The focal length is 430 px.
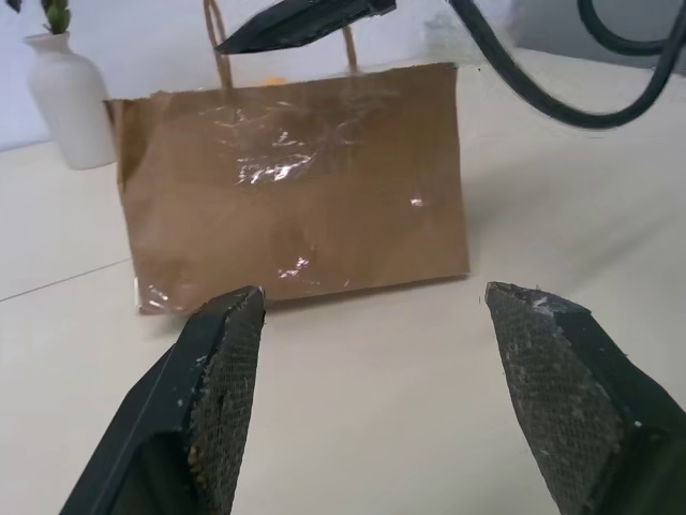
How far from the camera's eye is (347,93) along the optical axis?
24.8 centimetres

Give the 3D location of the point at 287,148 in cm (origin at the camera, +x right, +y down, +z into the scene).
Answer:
(-3.3, -6.5, 24.9)

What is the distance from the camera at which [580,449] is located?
0.065m

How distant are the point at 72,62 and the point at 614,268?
0.566 m

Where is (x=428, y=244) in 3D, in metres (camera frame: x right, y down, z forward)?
(0.053, -0.010, 0.265)

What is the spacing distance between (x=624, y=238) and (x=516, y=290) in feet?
0.836

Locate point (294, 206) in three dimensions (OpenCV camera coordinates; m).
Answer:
(-0.029, -0.031, 0.249)

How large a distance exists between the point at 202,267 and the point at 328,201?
0.274 ft

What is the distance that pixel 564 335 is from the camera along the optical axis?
0.070m

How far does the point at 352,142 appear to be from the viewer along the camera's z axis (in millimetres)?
252

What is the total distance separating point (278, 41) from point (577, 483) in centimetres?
18.9

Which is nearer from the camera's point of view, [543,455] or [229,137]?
[543,455]

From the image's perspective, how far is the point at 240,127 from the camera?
24.5 centimetres

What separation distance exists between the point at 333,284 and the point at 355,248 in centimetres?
2.6

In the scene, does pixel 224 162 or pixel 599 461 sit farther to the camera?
pixel 224 162

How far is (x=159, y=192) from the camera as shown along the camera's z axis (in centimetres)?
24.4

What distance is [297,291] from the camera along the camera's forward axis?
25.3 centimetres

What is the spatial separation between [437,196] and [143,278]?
0.598ft

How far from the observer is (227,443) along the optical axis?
71 millimetres

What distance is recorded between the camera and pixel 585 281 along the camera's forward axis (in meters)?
0.260

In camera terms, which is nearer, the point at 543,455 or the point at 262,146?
the point at 543,455
